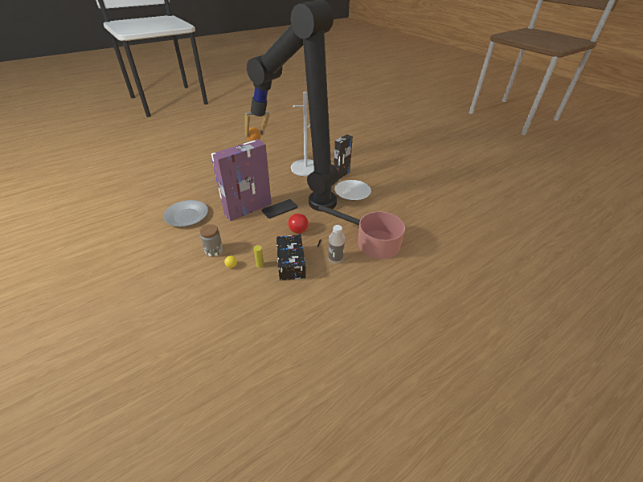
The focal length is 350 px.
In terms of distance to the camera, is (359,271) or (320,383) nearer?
(320,383)

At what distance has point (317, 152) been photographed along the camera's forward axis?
54.39 inches

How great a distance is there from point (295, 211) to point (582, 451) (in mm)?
1190

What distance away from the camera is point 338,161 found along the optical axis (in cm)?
166.5

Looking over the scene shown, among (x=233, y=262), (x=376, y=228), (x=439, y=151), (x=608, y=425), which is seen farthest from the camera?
(x=439, y=151)

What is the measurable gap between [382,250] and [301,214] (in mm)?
351

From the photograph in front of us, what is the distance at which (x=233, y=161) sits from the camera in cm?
132.6

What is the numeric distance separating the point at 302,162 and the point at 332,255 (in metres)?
0.722

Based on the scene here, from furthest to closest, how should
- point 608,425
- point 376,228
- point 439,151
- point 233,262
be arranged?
1. point 439,151
2. point 376,228
3. point 233,262
4. point 608,425

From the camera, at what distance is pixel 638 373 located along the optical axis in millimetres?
998

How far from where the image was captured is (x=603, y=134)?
7.081 feet

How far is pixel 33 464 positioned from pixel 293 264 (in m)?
0.814

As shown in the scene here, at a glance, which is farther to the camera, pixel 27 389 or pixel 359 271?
pixel 359 271

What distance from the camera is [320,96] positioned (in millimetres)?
1249

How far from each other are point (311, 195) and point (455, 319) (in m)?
0.785

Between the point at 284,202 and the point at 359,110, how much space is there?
115.6cm

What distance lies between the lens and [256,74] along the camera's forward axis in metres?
1.357

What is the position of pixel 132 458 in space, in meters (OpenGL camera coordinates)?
(-0.440, -0.506, -0.820)

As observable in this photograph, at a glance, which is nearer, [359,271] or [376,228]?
[359,271]

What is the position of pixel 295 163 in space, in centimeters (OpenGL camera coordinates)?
(-13.4, 39.8, -180.9)

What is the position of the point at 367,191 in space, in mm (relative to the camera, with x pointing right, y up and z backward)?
(213, 228, -1625)

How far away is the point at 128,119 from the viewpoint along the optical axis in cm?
220.6

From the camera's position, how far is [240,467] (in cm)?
81.0
